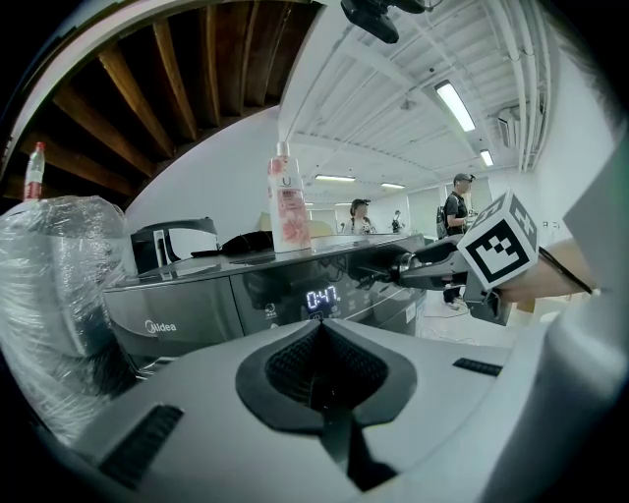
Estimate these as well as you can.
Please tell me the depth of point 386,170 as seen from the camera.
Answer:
375.9 cm
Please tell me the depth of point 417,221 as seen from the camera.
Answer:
534.2 cm
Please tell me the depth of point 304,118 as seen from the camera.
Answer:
173.3 cm
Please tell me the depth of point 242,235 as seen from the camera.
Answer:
38.6 cm
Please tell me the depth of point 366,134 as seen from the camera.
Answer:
220.6 cm
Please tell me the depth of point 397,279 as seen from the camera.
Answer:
25.1 cm
